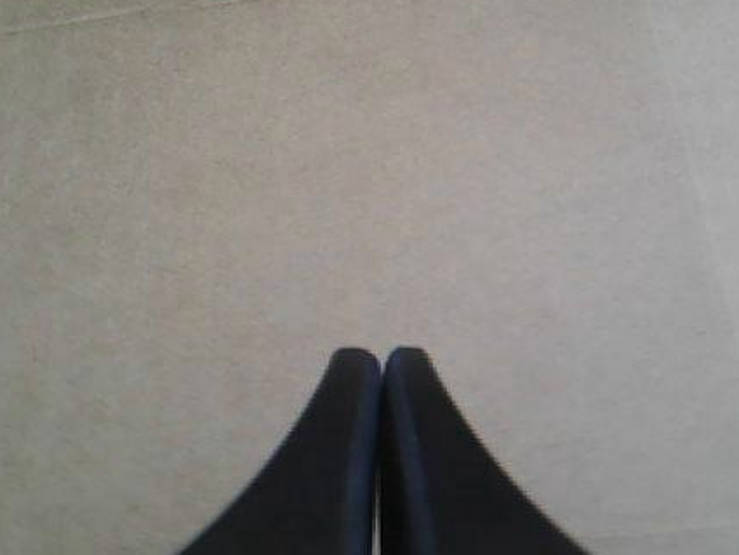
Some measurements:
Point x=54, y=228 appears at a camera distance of 10.4 inches.
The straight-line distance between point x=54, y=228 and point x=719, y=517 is 7.9 inches.
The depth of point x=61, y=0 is 11.6 inches.
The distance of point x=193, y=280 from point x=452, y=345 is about 3.0 inches.
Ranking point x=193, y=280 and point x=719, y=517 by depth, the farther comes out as point x=193, y=280.
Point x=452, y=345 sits 9.2 inches from the camera.
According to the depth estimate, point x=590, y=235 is 9.4 inches from the camera.
